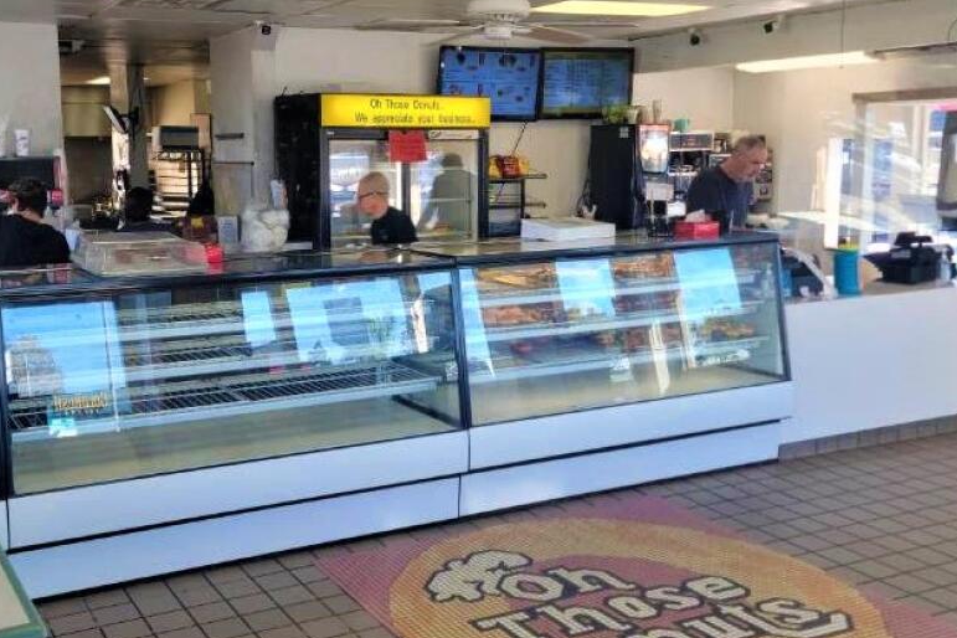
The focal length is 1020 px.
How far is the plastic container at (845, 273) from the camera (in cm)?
624.2
